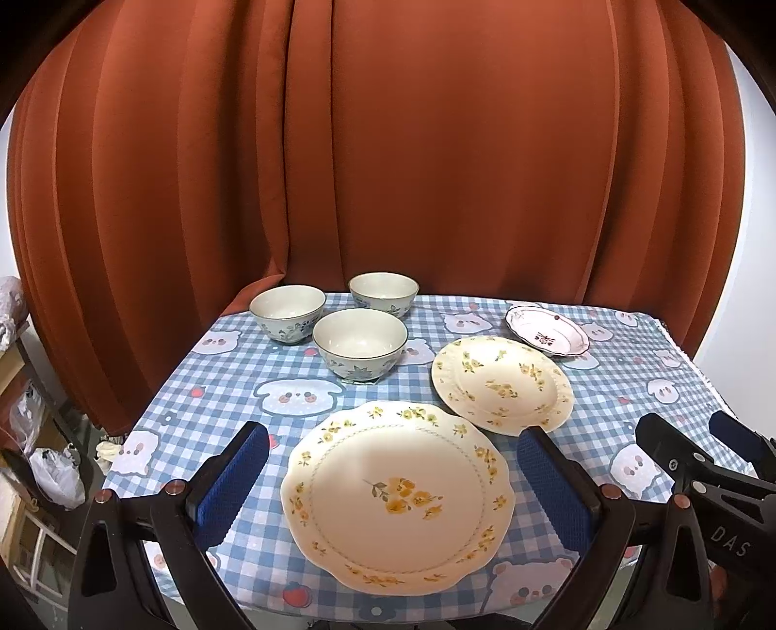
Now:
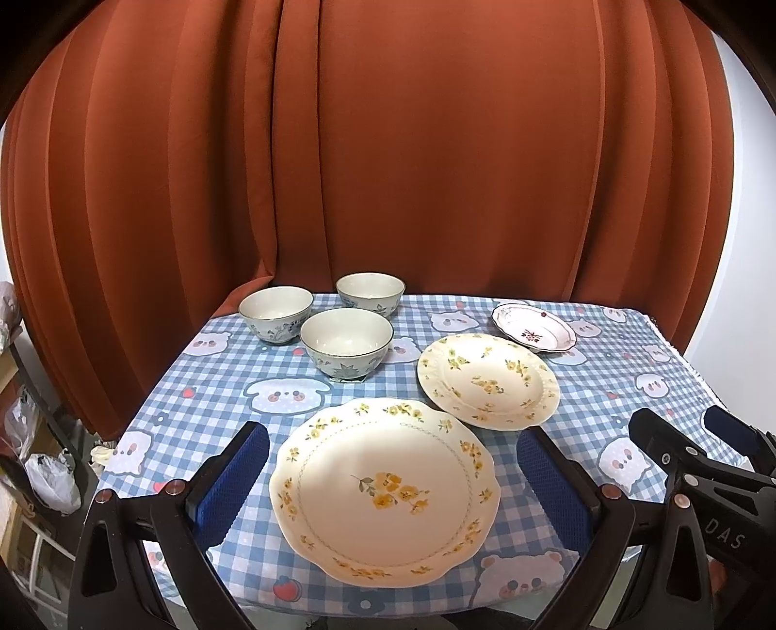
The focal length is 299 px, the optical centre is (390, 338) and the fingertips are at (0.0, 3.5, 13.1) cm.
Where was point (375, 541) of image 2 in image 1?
[388, 547]
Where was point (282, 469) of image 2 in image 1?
[294, 473]
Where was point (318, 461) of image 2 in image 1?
[330, 465]
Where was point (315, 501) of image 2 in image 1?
[327, 506]
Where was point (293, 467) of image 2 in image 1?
[305, 471]
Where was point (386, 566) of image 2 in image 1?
[398, 573]
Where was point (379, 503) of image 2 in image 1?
[392, 509]
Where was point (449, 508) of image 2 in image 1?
[463, 514]
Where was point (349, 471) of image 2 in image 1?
[362, 475]
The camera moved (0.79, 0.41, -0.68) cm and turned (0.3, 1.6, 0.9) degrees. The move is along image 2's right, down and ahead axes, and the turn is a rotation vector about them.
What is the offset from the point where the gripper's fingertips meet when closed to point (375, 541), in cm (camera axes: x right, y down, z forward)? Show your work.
Match in image 1: (388, 547)
Lens distortion: too large to triangulate
Depth by eye ≈ 22.1 cm
Right of the camera ≈ -1.3 cm
Down from the camera ≈ 18.1 cm
Offset = (right, down, depth) − fingertips = (-1.3, 18.1, 22.1) − (0.0, 3.5, 13.1) = (-1.3, 14.6, 9.0) cm
Between the fingers? no
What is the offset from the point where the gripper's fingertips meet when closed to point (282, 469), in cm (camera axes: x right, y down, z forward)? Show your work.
Match in image 1: (294, 473)
Lens distortion: too large to triangulate
Depth by eye ≈ 25.5 cm
Right of the camera ≈ -10.4 cm
Down from the camera ≈ 12.6 cm
Offset = (right, down, depth) − fingertips = (-10.4, 12.6, 25.5) − (0.0, 3.5, 13.1) = (-10.4, 9.1, 12.4) cm
Between the fingers? no
